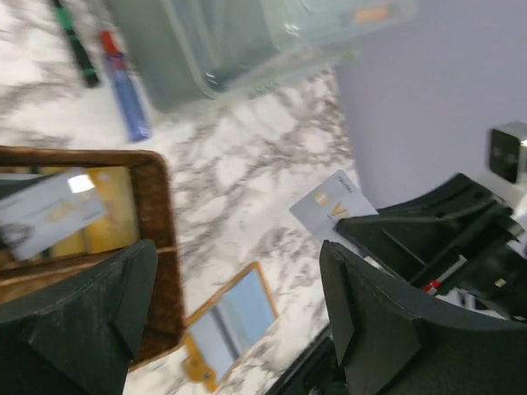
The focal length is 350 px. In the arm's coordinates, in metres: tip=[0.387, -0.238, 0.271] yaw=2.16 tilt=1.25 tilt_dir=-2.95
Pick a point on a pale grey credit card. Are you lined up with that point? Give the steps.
Pale grey credit card: pixel (335, 201)
Spot straight below the gripper: (38, 262)
Error right in the picture ~ 0.154 m
Error up in the picture ~ 0.050 m
Picture right, in the arm's axes = (cos(yaw), sin(yaw)) = (cos(2.16), sin(2.16)) = (-0.556, 0.831)
Picture up, in the arm's axes = (-sin(yaw), cos(yaw)) = (-0.831, -0.556)
Move = error right * picture right + error up * picture up = 0.154 * (-0.556, 0.831) + 0.050 * (-0.831, -0.556) = (-0.127, 0.100) m
Target = tip + move = (0.387, -0.238) + (-0.127, 0.100) = (0.260, -0.138) m
Distance to move = sqrt((-0.127)**2 + 0.100**2) = 0.162 m
Lined up (within 0.02 m)? 0.162 >= 0.02, so no
